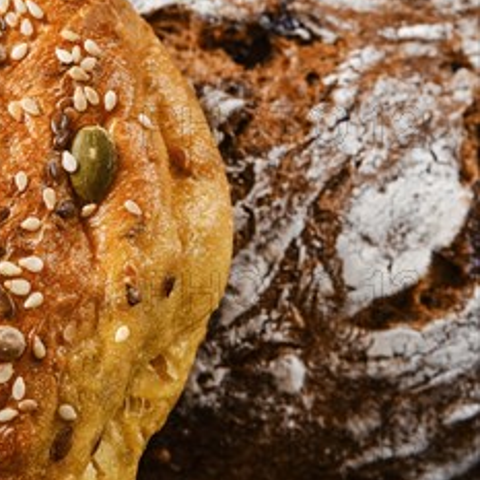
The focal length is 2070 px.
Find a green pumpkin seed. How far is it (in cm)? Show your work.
Position in the image: (93, 163)
Opposite edges: (91, 202), (95, 126)
Apparent span = sqrt((95 - 91)^2 + (202 - 126)^2) = 76 px
Actual span ≈ 1.2 cm
Depth = focal length * actual span / apparent span = 2070 * 1.2 / 76 = 32.7 cm
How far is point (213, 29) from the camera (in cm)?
39.0
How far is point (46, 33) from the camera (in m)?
0.337
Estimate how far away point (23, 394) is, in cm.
31.4
